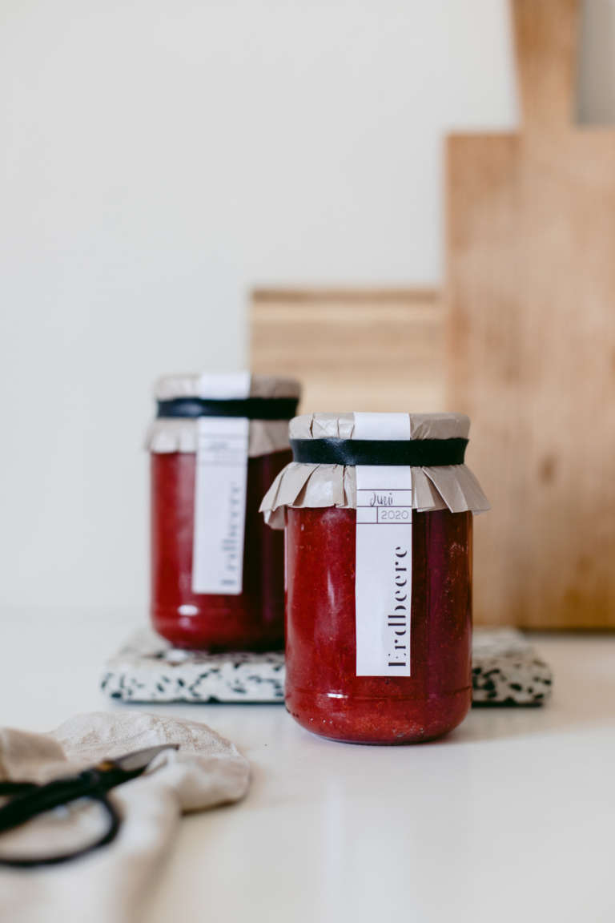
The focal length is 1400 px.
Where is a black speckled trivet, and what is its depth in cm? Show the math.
Position in the image: (267, 673)
Endpoints: (104, 673), (550, 673)
Span in the image = 550 − 104 = 446 px
Actual span ≈ 19.5 cm
Distance from the camera = focal length × actual span ÷ span in the image = 1400 × 19.5 ÷ 446 = 61.2 cm
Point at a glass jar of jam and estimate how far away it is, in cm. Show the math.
Position in the image: (377, 574)
Endpoints: (377, 413), (379, 743)
Span in the image = √((379 − 377)² + (743 − 413)²) = 330 px
Actual span ≈ 12.5 cm
Distance from the camera = focal length × actual span ÷ span in the image = 1400 × 12.5 ÷ 330 = 53.0 cm
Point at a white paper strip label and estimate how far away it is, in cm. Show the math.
Position in the image: (383, 554)
Endpoints: (383, 413), (383, 675)
Span in the image = 675 − 413 = 262 px
Actual span ≈ 9.9 cm
Distance from the camera = focal length × actual span ÷ span in the image = 1400 × 9.9 ÷ 262 = 52.9 cm
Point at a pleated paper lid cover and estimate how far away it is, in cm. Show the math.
Position in the image: (344, 475)
Endpoints: (278, 475), (466, 466)
Span in the image = √((466 − 278)² + (475 − 466)²) = 188 px
Actual span ≈ 7.2 cm
Distance from the camera = focal length × actual span ÷ span in the image = 1400 × 7.2 ÷ 188 = 53.6 cm
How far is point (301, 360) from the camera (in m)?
0.801
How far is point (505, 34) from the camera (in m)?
0.797
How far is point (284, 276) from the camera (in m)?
0.811
